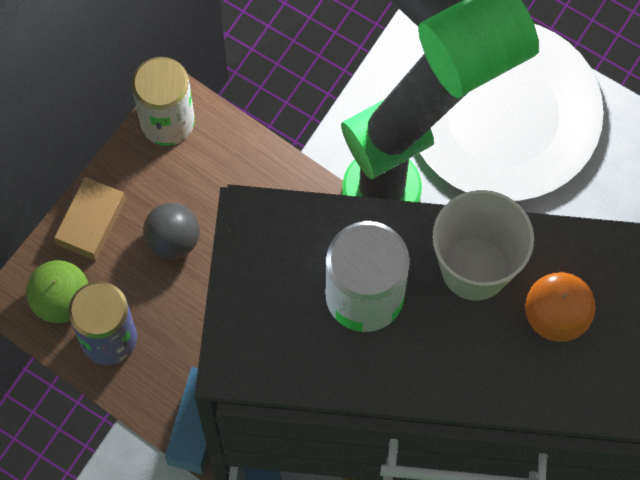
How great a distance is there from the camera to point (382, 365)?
5.824 ft

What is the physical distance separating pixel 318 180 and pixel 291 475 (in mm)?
394

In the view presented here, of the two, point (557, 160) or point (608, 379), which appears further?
point (557, 160)

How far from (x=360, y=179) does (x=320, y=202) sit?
1.302 ft

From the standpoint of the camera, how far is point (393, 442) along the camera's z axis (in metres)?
1.80

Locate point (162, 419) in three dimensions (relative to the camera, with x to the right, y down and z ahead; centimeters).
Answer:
(-18.2, 20.7, 219.6)

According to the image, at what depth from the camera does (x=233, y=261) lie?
5.929 ft

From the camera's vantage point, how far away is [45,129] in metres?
2.51

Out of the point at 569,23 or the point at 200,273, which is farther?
the point at 569,23

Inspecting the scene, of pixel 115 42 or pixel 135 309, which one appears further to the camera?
pixel 115 42

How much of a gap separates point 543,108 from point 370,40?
0.91 metres

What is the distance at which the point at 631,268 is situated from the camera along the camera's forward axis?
180.6cm

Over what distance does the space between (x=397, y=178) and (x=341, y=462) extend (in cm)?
38.2

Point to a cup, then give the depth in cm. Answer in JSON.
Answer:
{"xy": [481, 243], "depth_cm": 181.0}

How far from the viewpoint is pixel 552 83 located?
2.33 meters

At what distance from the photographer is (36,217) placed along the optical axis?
266.9 centimetres

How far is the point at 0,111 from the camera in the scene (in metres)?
2.33

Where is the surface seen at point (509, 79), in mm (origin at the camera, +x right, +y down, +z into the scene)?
(232, -197, 2332)
